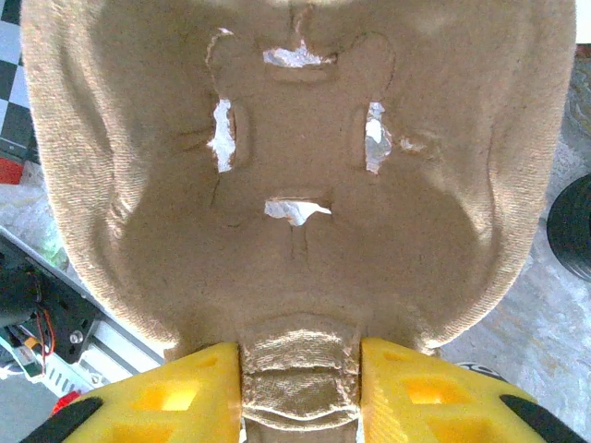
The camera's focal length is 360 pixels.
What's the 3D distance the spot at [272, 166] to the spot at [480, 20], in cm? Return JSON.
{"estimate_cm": 6.0}
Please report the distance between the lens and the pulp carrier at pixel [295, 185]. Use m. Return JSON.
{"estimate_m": 0.106}
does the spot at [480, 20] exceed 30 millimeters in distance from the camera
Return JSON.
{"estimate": true}
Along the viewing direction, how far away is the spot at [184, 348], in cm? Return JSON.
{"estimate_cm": 8.7}
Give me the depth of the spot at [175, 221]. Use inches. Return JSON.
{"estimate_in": 3.8}
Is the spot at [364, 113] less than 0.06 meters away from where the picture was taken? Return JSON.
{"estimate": false}
